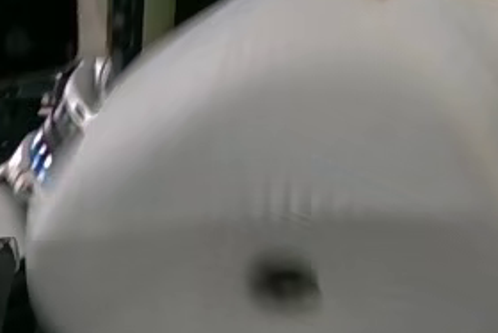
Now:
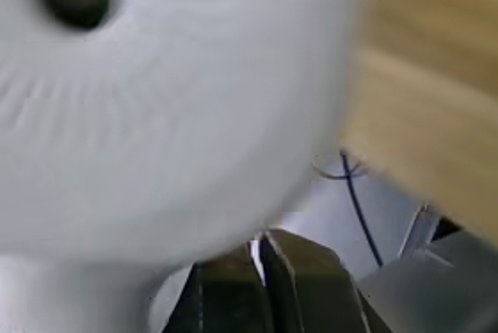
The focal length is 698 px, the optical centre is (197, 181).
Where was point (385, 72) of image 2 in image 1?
hidden
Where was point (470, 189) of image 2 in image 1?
out of view
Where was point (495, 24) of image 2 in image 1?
out of view
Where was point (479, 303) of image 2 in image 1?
out of view
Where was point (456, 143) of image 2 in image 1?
out of view
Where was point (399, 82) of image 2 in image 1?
hidden
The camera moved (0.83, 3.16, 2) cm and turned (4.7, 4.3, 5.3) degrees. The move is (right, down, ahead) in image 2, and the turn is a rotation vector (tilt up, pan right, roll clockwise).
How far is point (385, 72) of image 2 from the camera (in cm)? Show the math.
Match in image 1: hidden, so can't triangulate
Depth by eye ≈ 34.9 cm
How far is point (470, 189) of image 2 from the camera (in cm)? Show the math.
Match in image 1: out of view, so can't triangulate
Depth by eye ≈ 30.2 cm
